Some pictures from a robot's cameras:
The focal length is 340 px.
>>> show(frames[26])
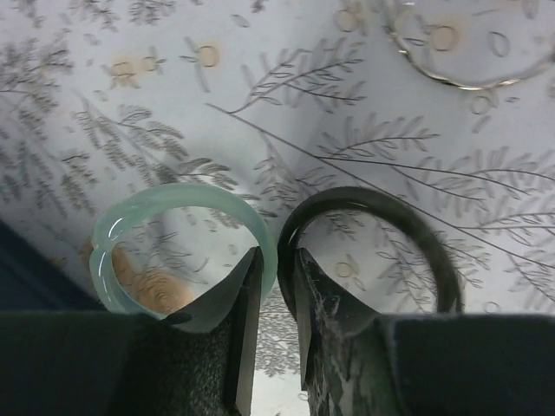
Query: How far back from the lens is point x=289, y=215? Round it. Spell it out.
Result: Fifteen centimetres.
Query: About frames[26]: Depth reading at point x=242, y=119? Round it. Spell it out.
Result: Fourteen centimetres.
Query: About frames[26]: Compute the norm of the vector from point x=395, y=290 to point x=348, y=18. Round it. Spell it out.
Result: Eleven centimetres.
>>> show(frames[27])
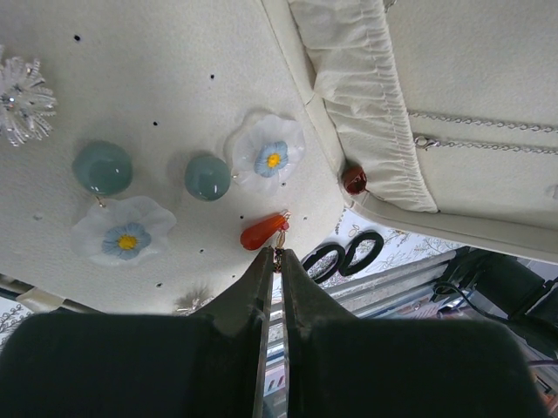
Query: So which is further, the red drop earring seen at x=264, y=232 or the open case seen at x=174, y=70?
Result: The red drop earring.
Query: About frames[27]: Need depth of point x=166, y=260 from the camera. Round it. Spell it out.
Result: Twelve centimetres.
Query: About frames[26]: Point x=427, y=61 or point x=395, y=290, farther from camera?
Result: Point x=395, y=290.
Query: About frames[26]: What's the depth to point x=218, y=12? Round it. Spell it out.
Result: Thirteen centimetres.
